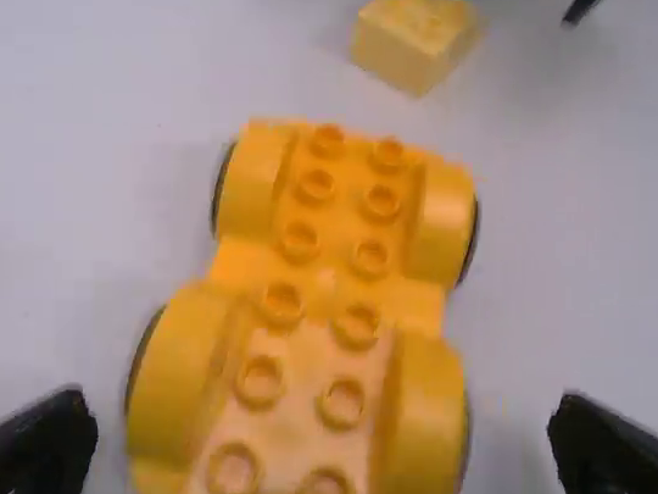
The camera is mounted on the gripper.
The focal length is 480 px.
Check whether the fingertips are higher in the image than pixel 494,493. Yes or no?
Yes.
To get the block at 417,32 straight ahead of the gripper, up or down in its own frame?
Move up.
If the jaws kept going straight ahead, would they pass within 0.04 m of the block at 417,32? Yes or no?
No.
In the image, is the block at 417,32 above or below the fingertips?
The block at 417,32 appears above the fingertips in the image.
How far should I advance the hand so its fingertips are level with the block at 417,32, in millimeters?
Around 105 mm to go.
